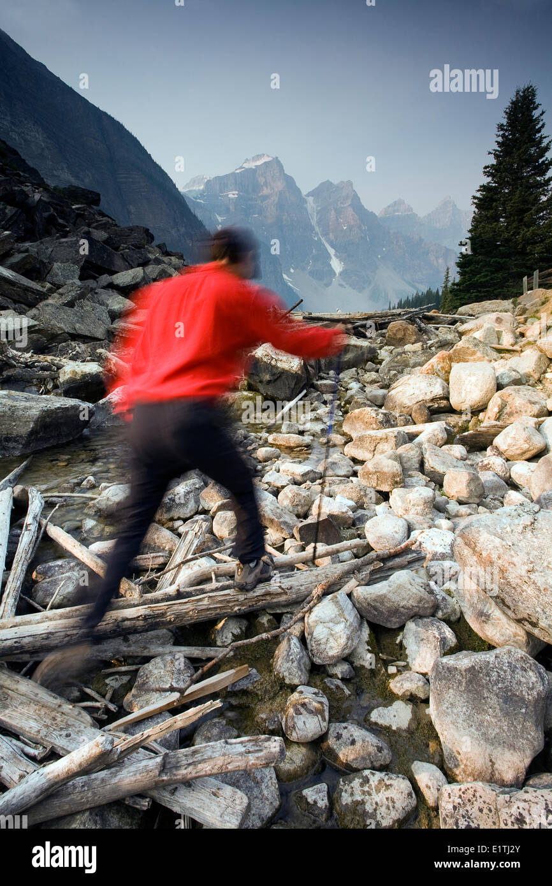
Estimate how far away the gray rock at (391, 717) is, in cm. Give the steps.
Endpoints: (367, 718), (415, 718)
Real size: about 28.7 cm
Size in the image = 415 - 367 = 48 px
Focal length: about 400 px
Distance = focal length * real size / size in the image = 400 * 28.7 / 48 = 239.2 cm
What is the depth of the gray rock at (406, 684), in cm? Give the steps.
Endpoints: (388, 685), (429, 685)
Real size: about 25.5 cm
Size in the image = 429 - 388 = 41 px
Distance = focal length * real size / size in the image = 400 * 25.5 / 41 = 248.8 cm
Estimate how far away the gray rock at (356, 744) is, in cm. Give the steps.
Endpoints: (324, 736), (389, 763)
Real size: about 38.2 cm
Size in the image = sqrt((389 - 324)^2 + (763 - 736)^2) = 70 px
Distance = focal length * real size / size in the image = 400 * 38.2 / 70 = 218.3 cm
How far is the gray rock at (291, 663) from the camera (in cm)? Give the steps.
Endpoints: (291, 634), (291, 686)
Real size: about 34.2 cm
Size in the image = 686 - 634 = 52 px
Distance = focal length * real size / size in the image = 400 * 34.2 / 52 = 263.1 cm
